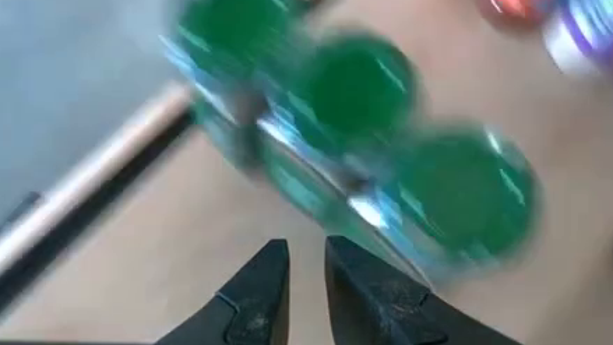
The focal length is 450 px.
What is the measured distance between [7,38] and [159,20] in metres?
0.44

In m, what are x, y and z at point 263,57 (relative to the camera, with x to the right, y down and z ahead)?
(-0.014, -0.036, 0.143)

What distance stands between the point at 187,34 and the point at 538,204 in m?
0.12

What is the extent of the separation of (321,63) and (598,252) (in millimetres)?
190

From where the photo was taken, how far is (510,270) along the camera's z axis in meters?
0.24

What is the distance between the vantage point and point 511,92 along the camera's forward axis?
0.26 metres

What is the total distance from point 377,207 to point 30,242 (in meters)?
0.21

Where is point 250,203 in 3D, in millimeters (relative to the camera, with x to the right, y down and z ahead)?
(-30, 16, 236)

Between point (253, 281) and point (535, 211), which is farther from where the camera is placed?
point (535, 211)

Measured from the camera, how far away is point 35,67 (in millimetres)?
1182

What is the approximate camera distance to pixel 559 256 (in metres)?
0.24

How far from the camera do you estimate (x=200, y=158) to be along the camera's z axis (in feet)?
0.79

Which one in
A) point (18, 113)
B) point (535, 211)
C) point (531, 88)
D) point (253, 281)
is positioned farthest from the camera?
point (18, 113)

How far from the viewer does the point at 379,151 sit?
0.458 ft

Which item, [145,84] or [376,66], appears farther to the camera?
[145,84]

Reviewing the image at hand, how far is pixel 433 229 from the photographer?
132 mm

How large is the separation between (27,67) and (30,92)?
0.261 ft

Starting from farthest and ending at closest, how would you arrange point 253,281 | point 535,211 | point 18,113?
point 18,113 > point 535,211 > point 253,281

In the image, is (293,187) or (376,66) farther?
(293,187)

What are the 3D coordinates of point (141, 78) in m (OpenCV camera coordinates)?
(-0.450, -0.255, 1.194)

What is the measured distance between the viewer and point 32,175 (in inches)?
43.24

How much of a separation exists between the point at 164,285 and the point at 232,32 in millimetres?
136

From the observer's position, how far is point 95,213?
246 millimetres
